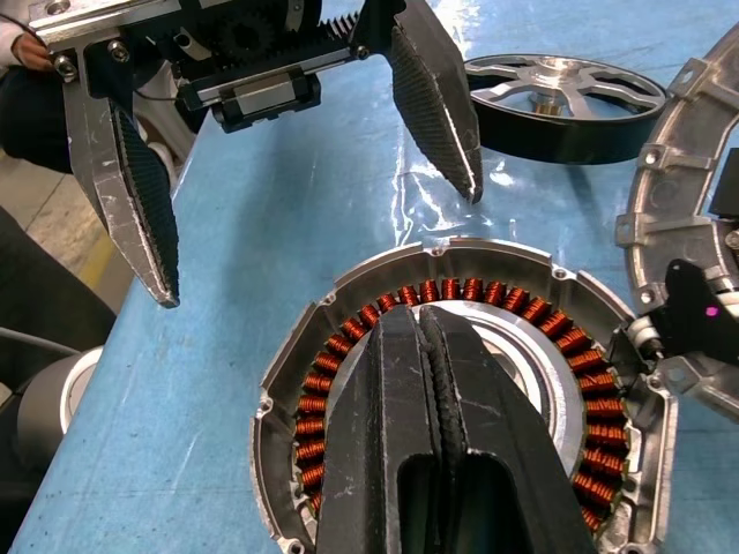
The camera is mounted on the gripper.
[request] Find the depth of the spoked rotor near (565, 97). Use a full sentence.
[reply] The camera sees the spoked rotor near (565, 97) at a depth of 16.5cm.
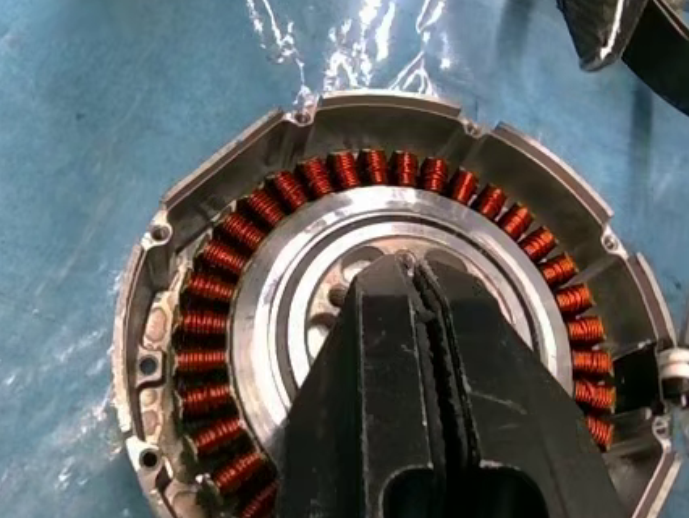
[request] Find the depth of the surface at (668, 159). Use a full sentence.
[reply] The camera sees the surface at (668, 159) at a depth of 17.2cm.
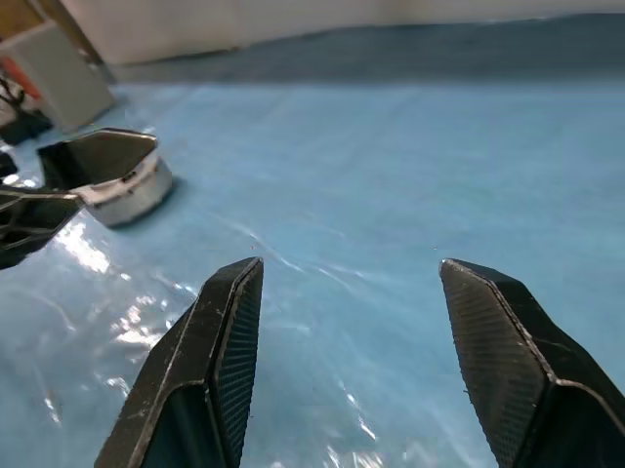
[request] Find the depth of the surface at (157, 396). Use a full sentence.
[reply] The camera sees the surface at (157, 396) at a depth of 5.9cm.
